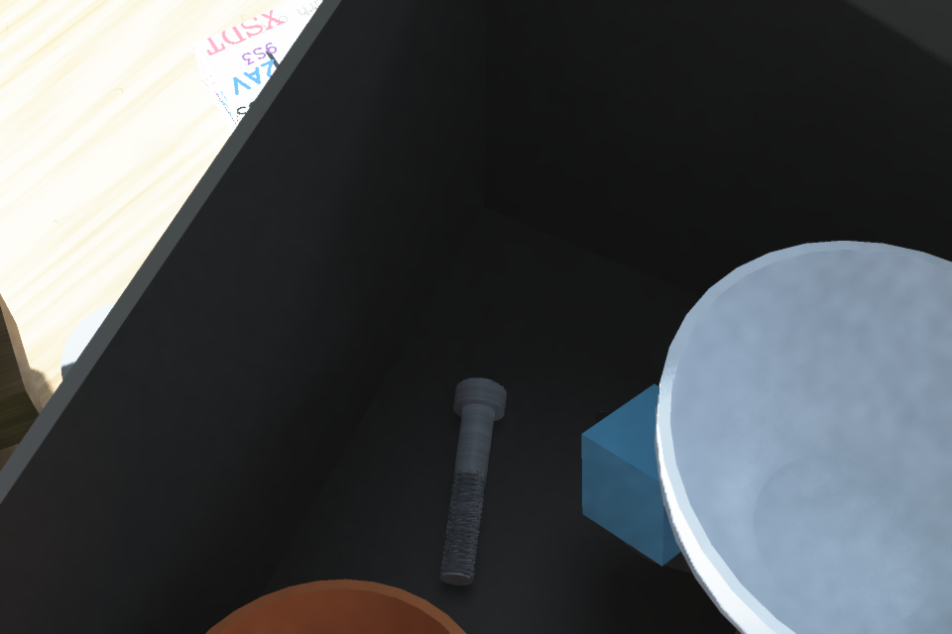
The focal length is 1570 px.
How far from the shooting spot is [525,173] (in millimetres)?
587

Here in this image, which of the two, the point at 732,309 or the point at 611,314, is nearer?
the point at 732,309

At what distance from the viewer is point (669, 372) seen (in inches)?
15.06

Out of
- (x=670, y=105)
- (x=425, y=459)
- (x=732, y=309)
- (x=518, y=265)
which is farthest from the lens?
(x=518, y=265)

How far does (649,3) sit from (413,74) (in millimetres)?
75

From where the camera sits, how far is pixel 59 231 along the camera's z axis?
620 mm

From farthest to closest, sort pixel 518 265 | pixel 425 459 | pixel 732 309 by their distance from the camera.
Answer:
pixel 518 265
pixel 425 459
pixel 732 309

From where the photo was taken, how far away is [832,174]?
19.86 inches

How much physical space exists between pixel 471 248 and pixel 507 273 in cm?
1.8

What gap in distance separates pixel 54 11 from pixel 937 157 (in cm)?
38.6

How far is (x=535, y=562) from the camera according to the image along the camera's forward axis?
551mm

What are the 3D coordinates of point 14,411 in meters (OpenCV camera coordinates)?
(-0.153, 0.031, 0.522)

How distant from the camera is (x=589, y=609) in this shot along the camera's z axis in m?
0.543

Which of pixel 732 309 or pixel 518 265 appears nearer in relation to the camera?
pixel 732 309

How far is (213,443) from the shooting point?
1.434ft

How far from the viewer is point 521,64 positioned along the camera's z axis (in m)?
0.532

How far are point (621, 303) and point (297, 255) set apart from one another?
19.4cm

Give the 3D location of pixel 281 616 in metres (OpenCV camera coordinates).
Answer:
(-0.053, 0.082, 0.430)

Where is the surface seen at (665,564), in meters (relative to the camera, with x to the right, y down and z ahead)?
(0.054, 0.070, 0.443)

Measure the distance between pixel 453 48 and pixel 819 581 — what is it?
0.202m

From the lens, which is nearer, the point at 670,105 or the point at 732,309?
the point at 732,309

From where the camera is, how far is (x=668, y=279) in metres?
0.603

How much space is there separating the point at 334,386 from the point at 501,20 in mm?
134
